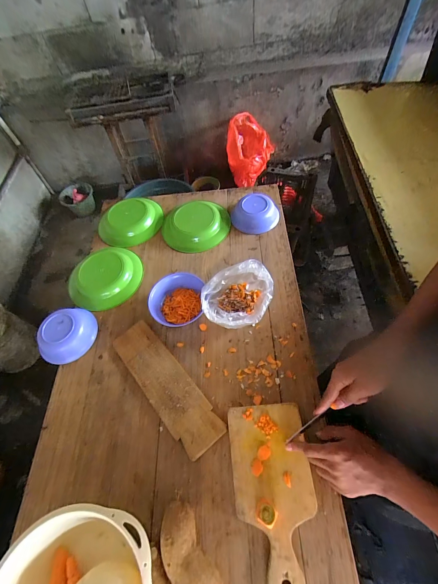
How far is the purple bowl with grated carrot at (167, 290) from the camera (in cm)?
68.7
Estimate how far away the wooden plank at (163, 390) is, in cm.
60.3
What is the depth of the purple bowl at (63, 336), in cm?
66.9
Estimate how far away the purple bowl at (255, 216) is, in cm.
82.3
